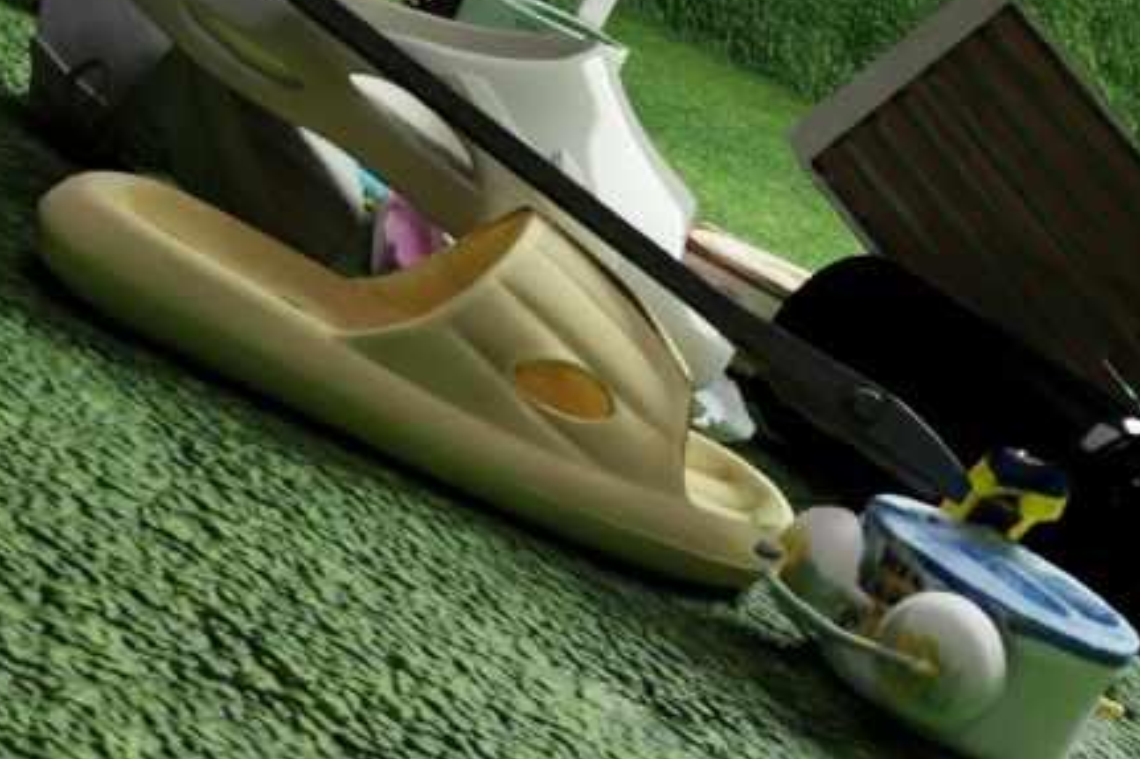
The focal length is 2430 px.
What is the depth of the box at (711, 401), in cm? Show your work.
Edges: (372, 223), (758, 431)
Physical span parallel to the image plane ~ 17.4 cm
Apparent span = sqrt((758 - 372)**2 + (431 - 223)**2) = 438 px
Distance = focal length * physical span / apparent span = 2430 * 17.4 / 438 = 96.5 cm
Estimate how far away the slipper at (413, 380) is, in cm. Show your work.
Edges: (73, 174), (792, 514)
Physical span parallel to the image plane ~ 24.6 cm
Apparent span = sqrt((792 - 73)**2 + (514 - 174)**2) = 795 px
Distance = focal length * physical span / apparent span = 2430 * 24.6 / 795 = 75.2 cm
